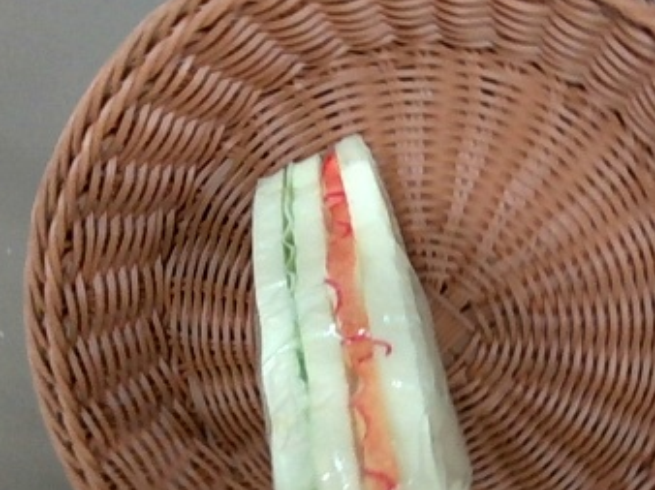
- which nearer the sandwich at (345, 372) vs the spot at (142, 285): sandwich at (345, 372)
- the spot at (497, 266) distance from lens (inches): 11.5
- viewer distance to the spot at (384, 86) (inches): 11.5
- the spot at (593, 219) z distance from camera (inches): 11.1
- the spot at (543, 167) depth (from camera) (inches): 11.2
